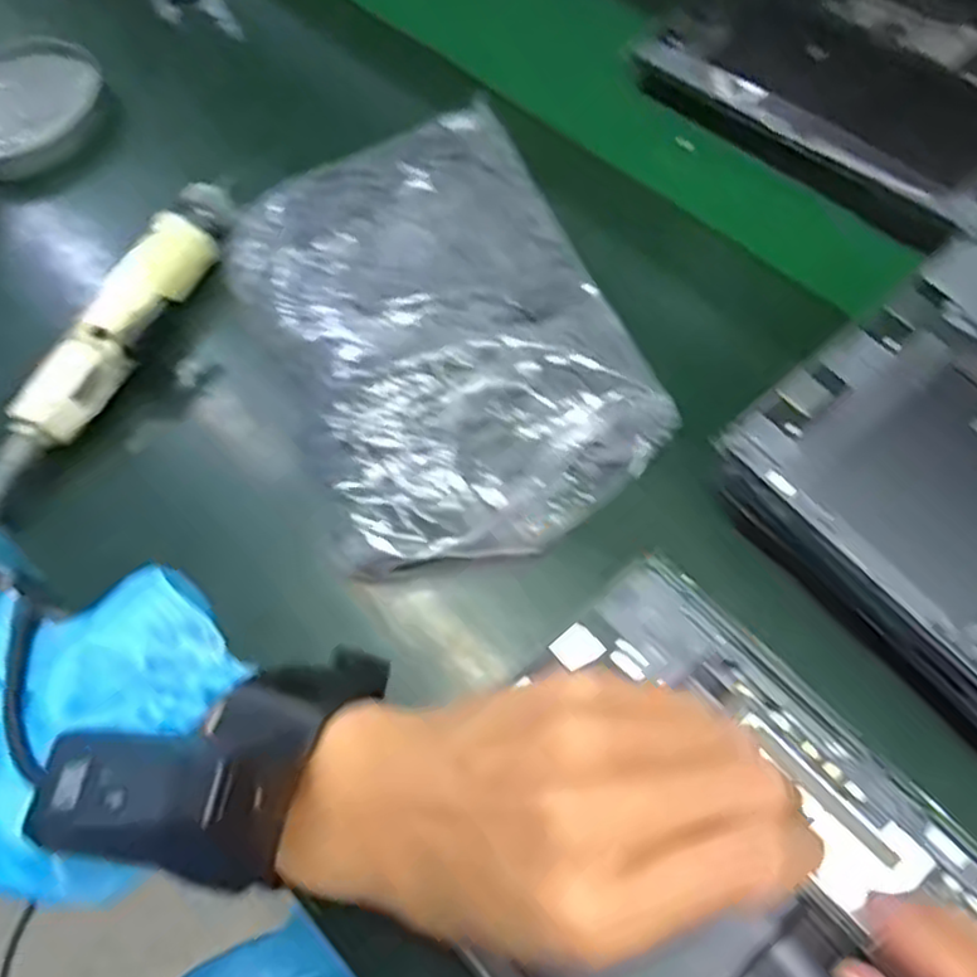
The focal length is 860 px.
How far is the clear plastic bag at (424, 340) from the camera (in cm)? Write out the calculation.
Edge pixels: (367, 147), (538, 553)
Real size: about 24.0 cm
Apparent size = sqrt((538 - 367)^2 + (553 - 147)^2) = 441 px
Distance = focal length * real size / apparent size = 860 * 24.0 / 441 = 46.8 cm
